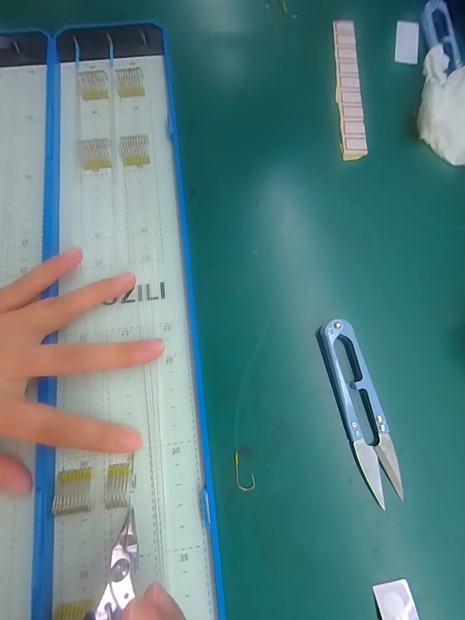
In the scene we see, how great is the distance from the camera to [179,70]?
1.082ft

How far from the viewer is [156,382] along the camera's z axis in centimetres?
16.8

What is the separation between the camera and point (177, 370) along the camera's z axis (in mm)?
171

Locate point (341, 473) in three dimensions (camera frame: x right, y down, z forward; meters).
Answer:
(0.063, 0.094, 0.163)

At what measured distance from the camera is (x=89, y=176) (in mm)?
201

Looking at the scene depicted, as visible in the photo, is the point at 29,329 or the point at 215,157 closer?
the point at 29,329

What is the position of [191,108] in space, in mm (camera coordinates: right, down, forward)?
(-59, -292, 410)

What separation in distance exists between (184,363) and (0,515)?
0.124 m

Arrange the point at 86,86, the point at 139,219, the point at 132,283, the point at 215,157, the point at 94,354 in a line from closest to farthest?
the point at 94,354 → the point at 132,283 → the point at 139,219 → the point at 86,86 → the point at 215,157

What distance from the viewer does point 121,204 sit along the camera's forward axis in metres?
0.197

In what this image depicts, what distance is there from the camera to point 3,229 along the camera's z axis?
0.624 feet

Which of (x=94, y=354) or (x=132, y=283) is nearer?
(x=94, y=354)

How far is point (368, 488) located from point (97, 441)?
0.496 ft

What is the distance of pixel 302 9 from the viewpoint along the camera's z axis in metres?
0.307

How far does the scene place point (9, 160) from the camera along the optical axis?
0.663 ft

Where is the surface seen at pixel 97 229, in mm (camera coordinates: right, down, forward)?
(-91, -55, 191)

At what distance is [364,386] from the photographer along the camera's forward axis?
0.166m

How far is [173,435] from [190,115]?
1.473 feet

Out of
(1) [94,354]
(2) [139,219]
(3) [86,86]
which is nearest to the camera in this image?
(1) [94,354]

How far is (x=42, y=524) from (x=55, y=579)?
28 millimetres

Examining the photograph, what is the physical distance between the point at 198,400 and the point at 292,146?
48.1 cm

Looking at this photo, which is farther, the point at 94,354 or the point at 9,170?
the point at 9,170

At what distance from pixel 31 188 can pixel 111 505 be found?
209 mm
